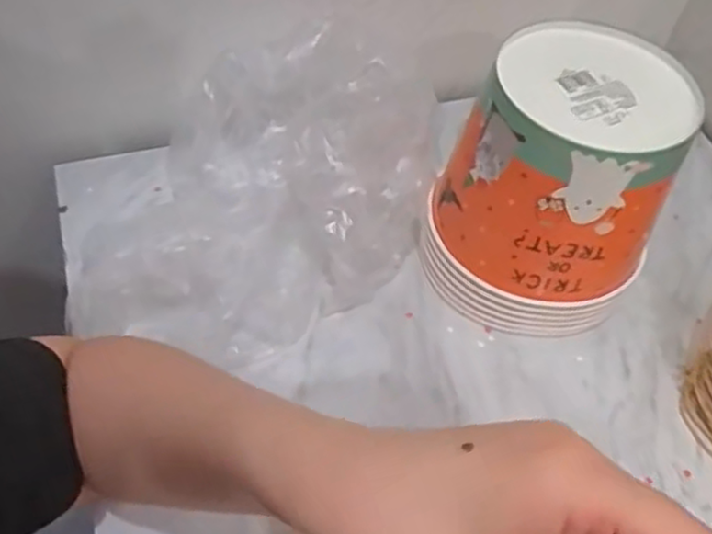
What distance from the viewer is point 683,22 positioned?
674 millimetres

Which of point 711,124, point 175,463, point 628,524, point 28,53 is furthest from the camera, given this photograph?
point 711,124

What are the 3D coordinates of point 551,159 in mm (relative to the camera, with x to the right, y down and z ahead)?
(116, -64, 415)

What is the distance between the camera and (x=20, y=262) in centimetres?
69.3

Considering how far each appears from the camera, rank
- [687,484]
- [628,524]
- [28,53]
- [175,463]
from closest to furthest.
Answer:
[628,524]
[175,463]
[687,484]
[28,53]

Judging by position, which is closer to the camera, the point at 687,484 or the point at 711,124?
the point at 687,484

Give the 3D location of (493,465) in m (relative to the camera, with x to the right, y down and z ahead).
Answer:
(0.042, 0.061, 0.216)

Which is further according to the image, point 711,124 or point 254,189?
point 711,124

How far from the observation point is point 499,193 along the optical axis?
0.453m

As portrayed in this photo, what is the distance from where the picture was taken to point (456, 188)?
486 millimetres

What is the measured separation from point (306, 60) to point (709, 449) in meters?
0.396

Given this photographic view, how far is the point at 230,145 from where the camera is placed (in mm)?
547

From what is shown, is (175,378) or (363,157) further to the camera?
(363,157)

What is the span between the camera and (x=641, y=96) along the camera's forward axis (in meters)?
0.447

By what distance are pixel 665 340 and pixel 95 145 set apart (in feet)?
1.623

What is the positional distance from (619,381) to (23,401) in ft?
1.297

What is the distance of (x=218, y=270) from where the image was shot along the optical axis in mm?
501

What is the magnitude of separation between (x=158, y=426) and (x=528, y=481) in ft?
0.559

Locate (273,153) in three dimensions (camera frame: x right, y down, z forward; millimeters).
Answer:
(-63, -87, 533)

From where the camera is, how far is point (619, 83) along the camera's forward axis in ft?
1.492

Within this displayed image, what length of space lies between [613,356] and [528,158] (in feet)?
0.609

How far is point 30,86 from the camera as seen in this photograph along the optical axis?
0.550m

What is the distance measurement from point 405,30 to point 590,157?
0.878 feet
